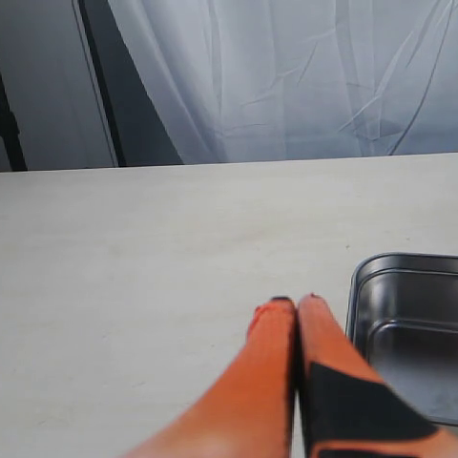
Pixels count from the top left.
To center on the steel lunch box at pixel (445, 352), the arm must translate right.
Ignoring sideways offset, the steel lunch box at pixel (445, 352) is ahead of the fingertips along the tool axis by 21 cm.
Relative to where the jaws point in the wrist view, the steel lunch box at pixel (445, 352) is 16 cm down.
